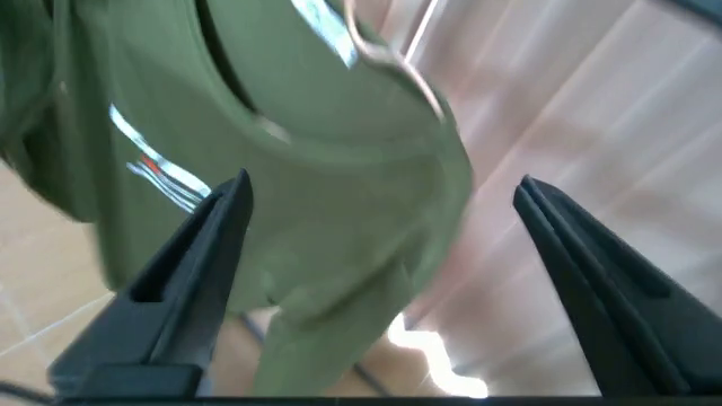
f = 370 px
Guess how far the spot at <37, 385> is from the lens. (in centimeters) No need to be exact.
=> 84
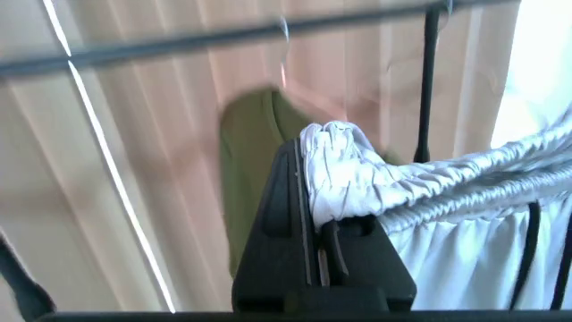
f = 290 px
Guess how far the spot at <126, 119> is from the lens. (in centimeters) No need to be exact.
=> 55
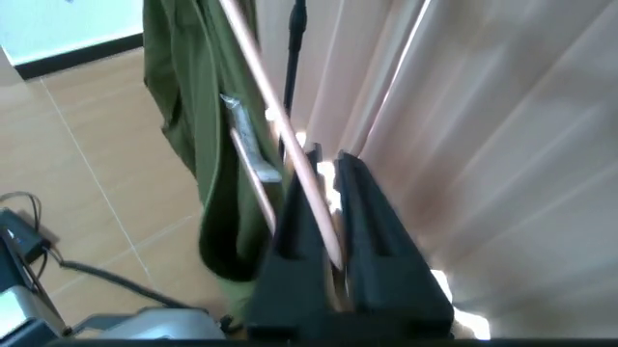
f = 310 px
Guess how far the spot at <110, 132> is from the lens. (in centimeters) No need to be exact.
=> 131
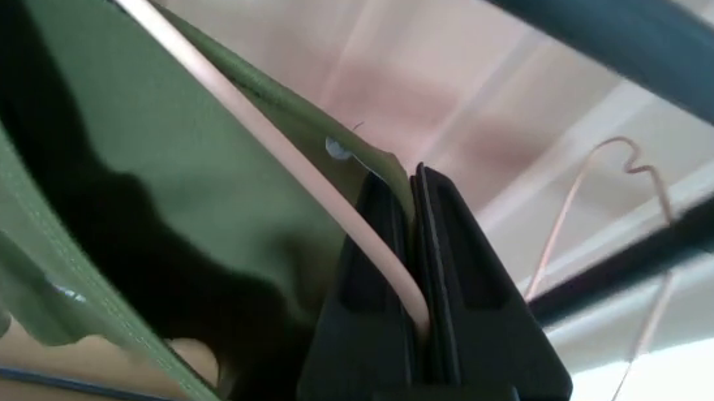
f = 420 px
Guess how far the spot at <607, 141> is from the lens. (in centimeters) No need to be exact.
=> 44
